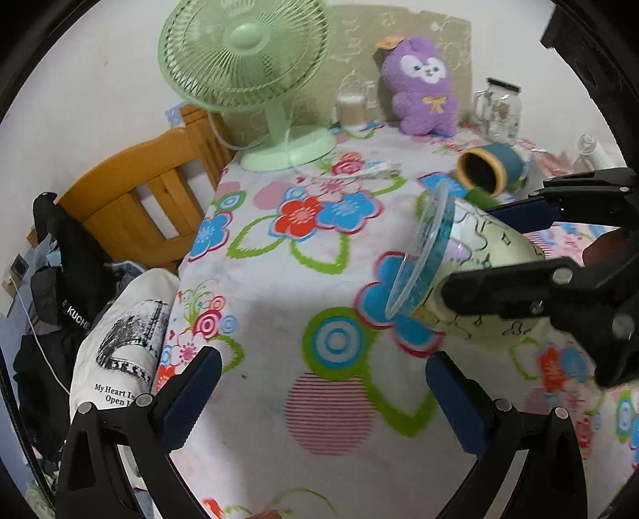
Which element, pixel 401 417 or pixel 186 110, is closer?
pixel 401 417

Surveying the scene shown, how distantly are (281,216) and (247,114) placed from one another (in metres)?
0.324

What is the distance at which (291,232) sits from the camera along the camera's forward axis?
10.03 inches

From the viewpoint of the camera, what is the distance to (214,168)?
18.00 inches

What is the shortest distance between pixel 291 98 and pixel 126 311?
53.6cm

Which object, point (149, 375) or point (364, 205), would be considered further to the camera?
point (149, 375)

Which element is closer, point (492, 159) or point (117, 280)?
point (492, 159)

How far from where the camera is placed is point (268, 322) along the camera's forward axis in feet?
0.630

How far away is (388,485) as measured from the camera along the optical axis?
0.347ft

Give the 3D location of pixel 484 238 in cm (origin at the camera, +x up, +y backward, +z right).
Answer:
(1.8, -9.2, 7.2)

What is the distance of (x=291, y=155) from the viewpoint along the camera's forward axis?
13.84 inches

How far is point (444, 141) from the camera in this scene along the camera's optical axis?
0.361m

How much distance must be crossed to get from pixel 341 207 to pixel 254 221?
104 mm

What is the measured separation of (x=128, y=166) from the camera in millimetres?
402

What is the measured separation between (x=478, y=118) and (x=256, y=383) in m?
0.591

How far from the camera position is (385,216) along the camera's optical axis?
24.9 centimetres

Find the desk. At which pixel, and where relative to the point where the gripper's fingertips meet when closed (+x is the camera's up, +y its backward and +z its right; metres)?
[280, 304], offset (0.014, -0.071, -0.035)

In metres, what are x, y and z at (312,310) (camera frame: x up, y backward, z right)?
(-0.025, -0.193, -0.008)
